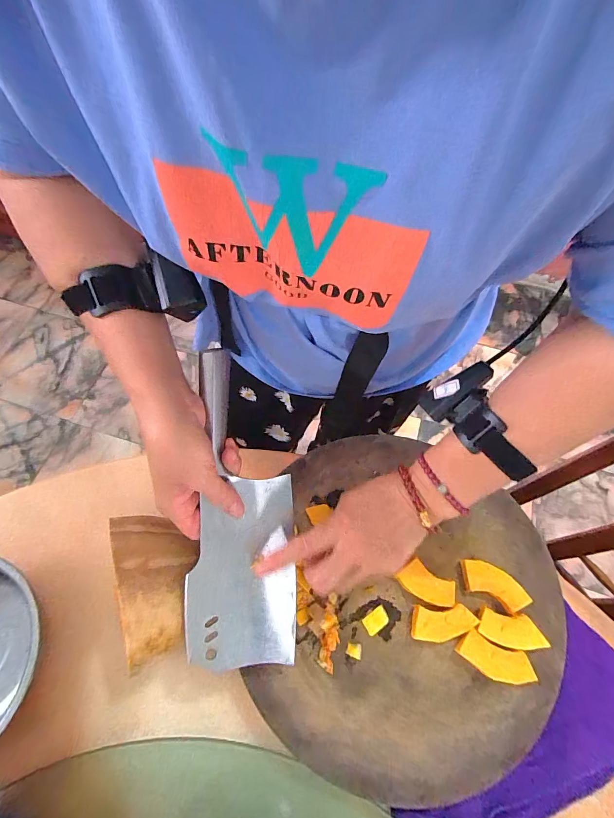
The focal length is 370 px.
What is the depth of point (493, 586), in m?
0.391
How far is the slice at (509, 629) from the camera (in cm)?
37.6
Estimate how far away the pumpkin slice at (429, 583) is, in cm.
40.2
